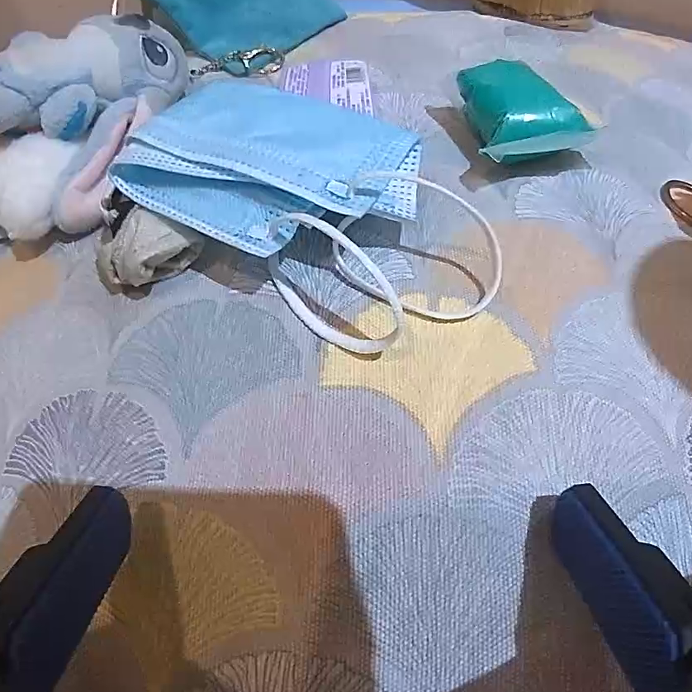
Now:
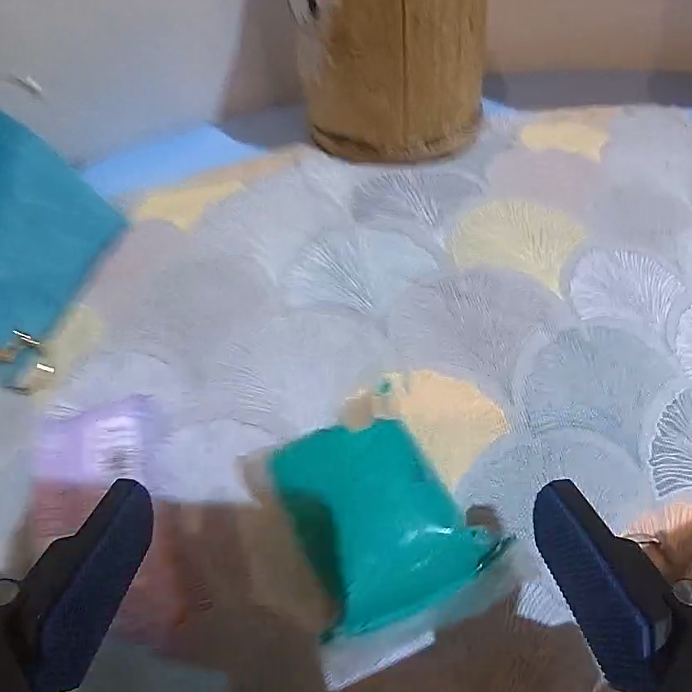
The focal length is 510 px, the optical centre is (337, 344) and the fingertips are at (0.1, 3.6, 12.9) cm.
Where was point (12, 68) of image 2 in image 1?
out of view
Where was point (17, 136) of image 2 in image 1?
out of view
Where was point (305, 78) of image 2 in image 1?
out of view
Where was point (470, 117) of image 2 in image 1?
[583, 12]
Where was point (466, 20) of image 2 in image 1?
out of view
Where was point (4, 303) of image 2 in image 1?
[250, 34]
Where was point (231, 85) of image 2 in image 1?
out of view
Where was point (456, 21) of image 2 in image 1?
out of view
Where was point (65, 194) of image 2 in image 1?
out of view
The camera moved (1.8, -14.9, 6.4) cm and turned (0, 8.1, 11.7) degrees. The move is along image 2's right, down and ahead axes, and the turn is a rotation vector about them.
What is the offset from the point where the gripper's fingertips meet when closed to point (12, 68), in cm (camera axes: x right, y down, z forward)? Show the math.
Match in image 1: out of view, so can't triangulate
Estimated depth: about 20.6 cm
Right of the camera: about -17.8 cm
Down from the camera: about -15.1 cm
From the fingertips = (right, down, depth) - fingertips = (-17.8, -15.1, 20.6) - (0.1, 3.6, 12.9) = (-17.9, -18.7, 7.7) cm
Would closing now pinch that exact spot? no
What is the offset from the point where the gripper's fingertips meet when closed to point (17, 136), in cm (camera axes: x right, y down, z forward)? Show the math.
Match in image 1: out of view, so can't triangulate
Estimated depth: about 17.3 cm
Right of the camera: about -13.7 cm
Down from the camera: about -8.9 cm
From the fingertips = (right, down, depth) - fingertips = (-13.7, -8.9, 17.3) - (0.1, 3.6, 12.9) = (-13.8, -12.5, 4.4) cm
Would closing now pinch that exact spot? no
